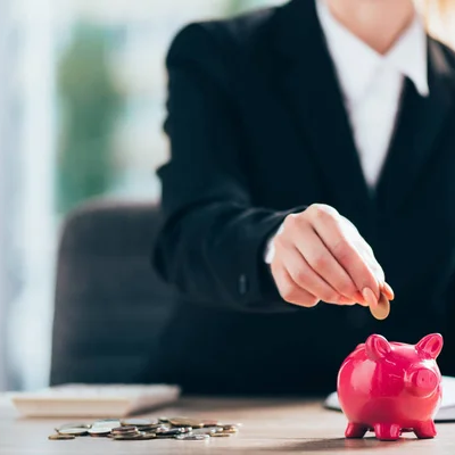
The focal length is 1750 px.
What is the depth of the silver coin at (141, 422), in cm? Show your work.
Opposite edges: (120, 422), (158, 422)
Actual size ≈ 3.5 cm
Size in pixels = 158 - 120 = 38 px
Distance = focal length × actual size / size in pixels = 1750 × 3.5 / 38 = 161.2 cm
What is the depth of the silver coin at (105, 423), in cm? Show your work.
Opposite edges: (91, 423), (120, 423)
Actual size ≈ 2.7 cm
Size in pixels = 120 - 91 = 29 px
Distance = focal length × actual size / size in pixels = 1750 × 2.7 / 29 = 162.9 cm
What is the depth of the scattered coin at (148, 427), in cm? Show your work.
Opposite edges: (137, 427), (159, 427)
Actual size ≈ 2.0 cm
Size in pixels = 159 - 137 = 22 px
Distance = focal length × actual size / size in pixels = 1750 × 2.0 / 22 = 159.1 cm
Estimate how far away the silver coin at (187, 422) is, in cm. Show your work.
Opposite edges: (168, 421), (203, 423)
Actual size ≈ 3.2 cm
Size in pixels = √((203 - 168)² + (423 - 421)²) = 35 px
Distance = focal length × actual size / size in pixels = 1750 × 3.2 / 35 = 160.0 cm
